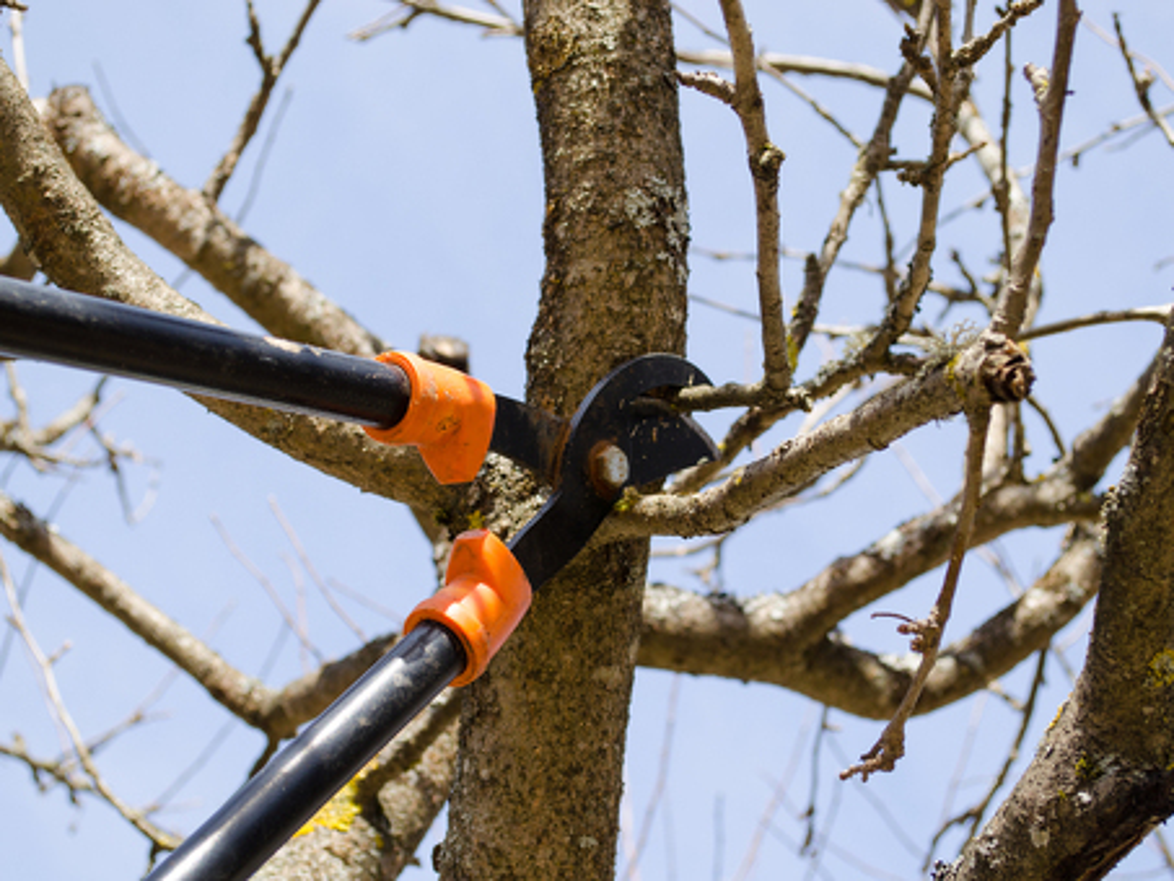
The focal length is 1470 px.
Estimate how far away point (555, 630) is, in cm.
64.6
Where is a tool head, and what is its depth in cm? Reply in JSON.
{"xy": [612, 457], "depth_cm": 61.7}
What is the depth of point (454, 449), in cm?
58.6
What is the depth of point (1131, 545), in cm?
54.1
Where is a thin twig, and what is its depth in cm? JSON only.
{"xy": [936, 615], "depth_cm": 51.1}
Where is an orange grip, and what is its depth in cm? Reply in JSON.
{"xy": [478, 599], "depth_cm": 56.8}
